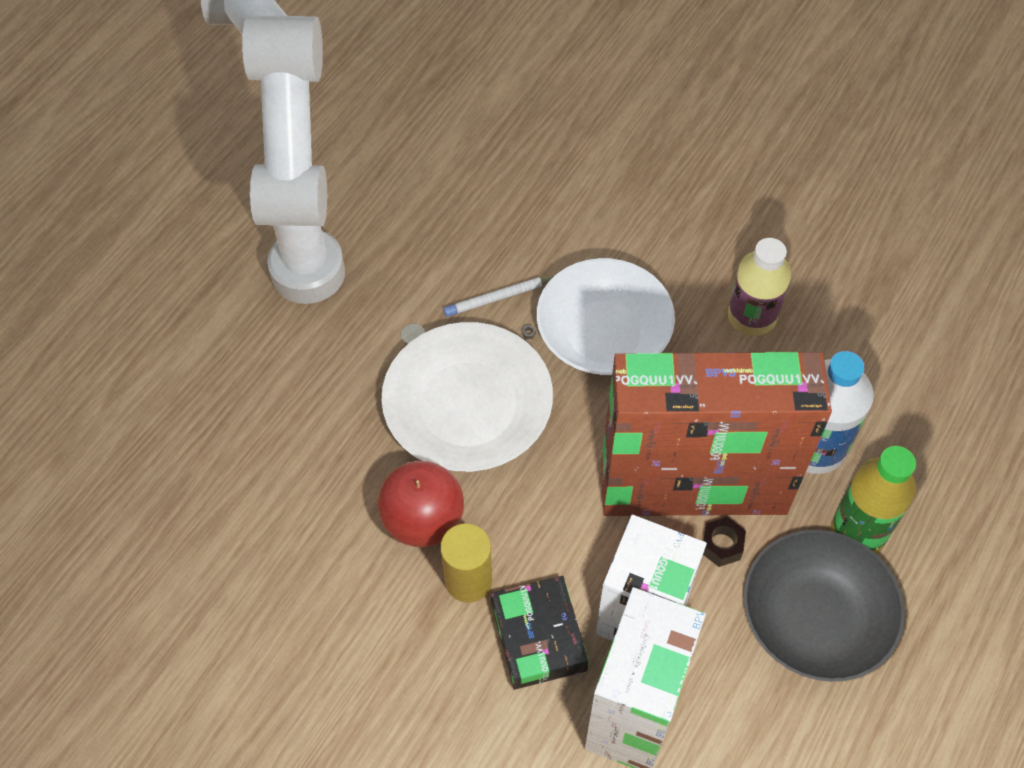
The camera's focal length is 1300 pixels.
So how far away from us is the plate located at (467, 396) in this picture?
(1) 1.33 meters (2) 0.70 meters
(1) 1.33 meters
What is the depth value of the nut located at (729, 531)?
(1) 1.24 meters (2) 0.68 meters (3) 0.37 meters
(1) 1.24 meters
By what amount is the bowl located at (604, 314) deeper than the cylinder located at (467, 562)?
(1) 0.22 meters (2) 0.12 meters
(1) 0.22 meters
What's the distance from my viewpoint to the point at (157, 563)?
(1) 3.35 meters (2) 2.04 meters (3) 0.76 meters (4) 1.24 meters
(4) 1.24 meters
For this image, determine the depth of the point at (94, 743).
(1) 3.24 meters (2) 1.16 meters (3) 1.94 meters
(2) 1.16 meters
